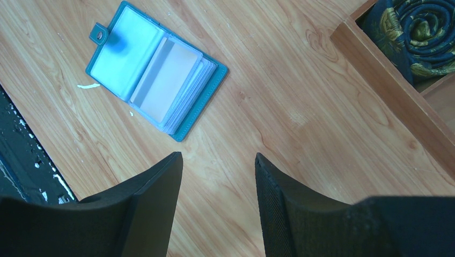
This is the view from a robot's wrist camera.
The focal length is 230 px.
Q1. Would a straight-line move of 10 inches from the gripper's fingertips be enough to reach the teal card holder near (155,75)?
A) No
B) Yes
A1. B

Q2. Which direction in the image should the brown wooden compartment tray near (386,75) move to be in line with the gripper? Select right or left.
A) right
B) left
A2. B

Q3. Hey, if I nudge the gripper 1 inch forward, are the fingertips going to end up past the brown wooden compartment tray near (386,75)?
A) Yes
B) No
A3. B

